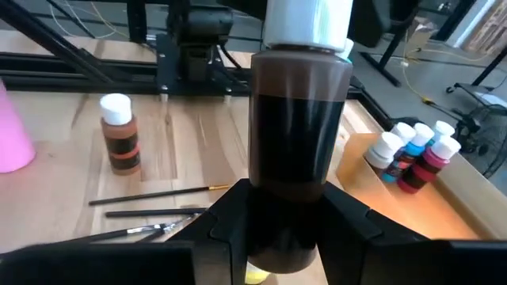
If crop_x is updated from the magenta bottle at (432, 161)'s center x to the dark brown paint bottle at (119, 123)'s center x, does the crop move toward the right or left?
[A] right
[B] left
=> B
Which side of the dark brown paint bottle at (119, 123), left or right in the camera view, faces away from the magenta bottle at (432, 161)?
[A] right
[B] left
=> B
